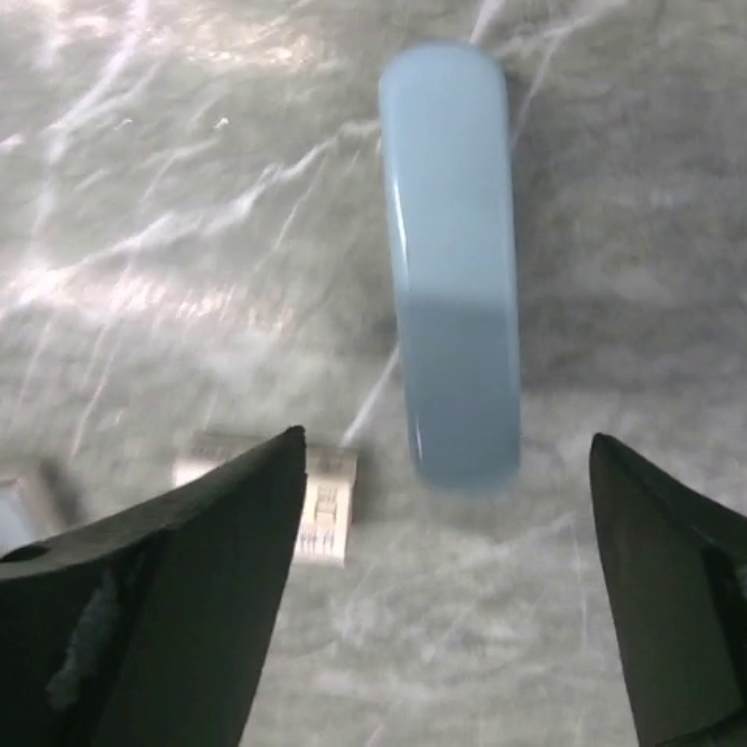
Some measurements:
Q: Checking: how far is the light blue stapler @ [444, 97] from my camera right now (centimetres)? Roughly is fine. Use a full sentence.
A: The light blue stapler lies at roughly 13 centimeters from the camera.
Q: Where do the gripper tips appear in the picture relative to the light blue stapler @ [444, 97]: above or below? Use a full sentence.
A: The gripper tips appear below the light blue stapler @ [444, 97] in the picture.
